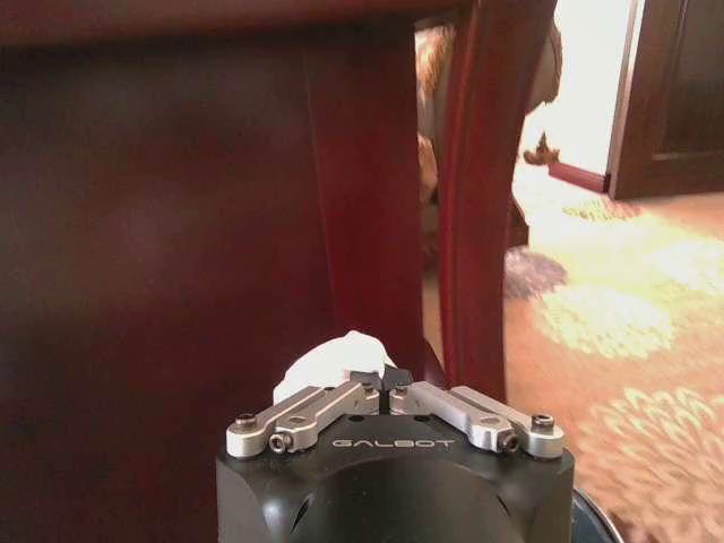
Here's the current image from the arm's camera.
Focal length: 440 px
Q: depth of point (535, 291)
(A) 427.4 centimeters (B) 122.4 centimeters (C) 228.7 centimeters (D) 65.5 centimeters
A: B
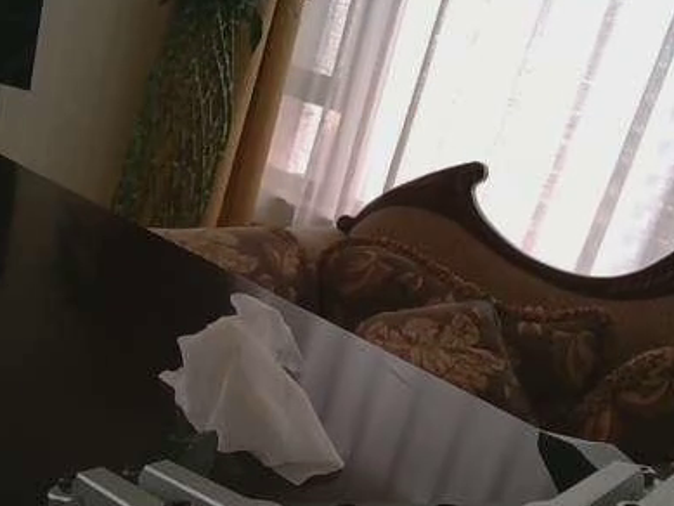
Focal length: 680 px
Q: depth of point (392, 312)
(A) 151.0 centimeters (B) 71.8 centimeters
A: A
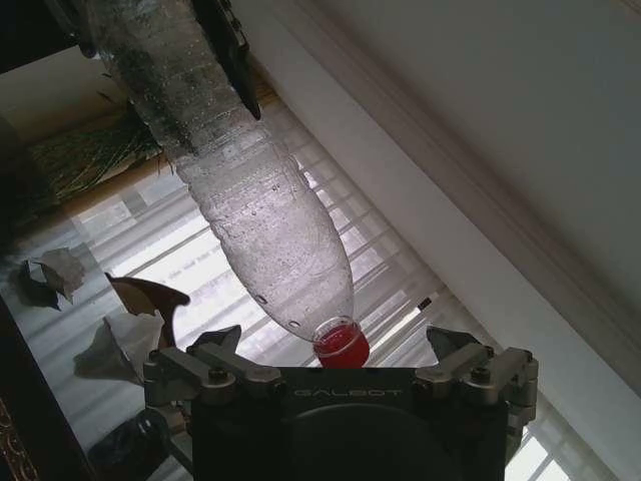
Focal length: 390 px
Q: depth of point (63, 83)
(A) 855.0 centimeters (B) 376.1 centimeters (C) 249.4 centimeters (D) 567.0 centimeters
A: C
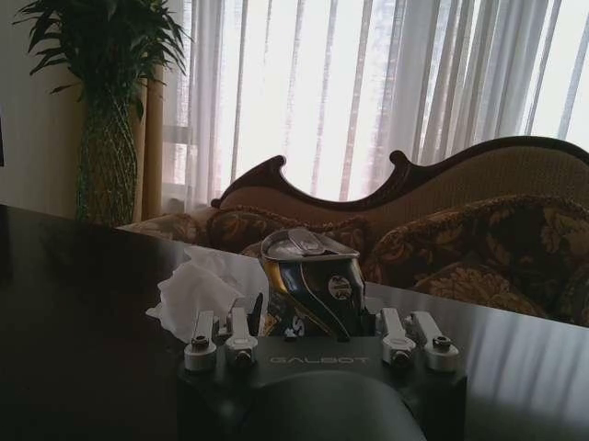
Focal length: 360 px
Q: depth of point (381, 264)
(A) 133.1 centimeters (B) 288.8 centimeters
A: A
